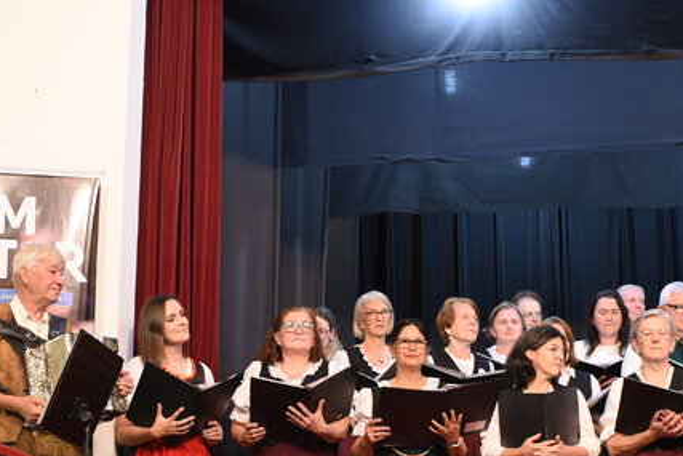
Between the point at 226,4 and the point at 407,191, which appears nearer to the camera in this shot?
the point at 226,4

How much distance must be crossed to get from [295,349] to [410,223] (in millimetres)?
3762

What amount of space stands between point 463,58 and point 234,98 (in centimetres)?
135

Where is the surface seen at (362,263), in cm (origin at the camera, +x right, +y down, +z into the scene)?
(12, 21, 886)

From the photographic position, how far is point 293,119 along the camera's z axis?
7829mm

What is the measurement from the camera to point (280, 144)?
7.62 m

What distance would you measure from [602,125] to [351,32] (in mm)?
1583

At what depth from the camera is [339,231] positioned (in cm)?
862

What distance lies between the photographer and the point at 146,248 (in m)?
6.31

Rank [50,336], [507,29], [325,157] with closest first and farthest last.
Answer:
[50,336], [507,29], [325,157]

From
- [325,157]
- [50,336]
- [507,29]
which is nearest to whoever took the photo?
[50,336]

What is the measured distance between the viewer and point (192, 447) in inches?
205

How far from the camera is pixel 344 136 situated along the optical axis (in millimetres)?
7794

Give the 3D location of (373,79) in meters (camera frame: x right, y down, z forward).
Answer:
(0.17, -0.79, 7.86)

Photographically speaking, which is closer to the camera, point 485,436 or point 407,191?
point 485,436

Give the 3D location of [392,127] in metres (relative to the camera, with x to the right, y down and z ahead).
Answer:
(0.27, -0.53, 7.75)

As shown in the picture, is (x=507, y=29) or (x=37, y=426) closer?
(x=37, y=426)

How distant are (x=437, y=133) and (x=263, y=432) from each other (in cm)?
292

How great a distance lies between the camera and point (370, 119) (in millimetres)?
7804

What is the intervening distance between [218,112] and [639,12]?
192cm

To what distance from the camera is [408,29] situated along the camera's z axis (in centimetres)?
670

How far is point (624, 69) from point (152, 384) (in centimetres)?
387

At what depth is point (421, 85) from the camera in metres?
7.75
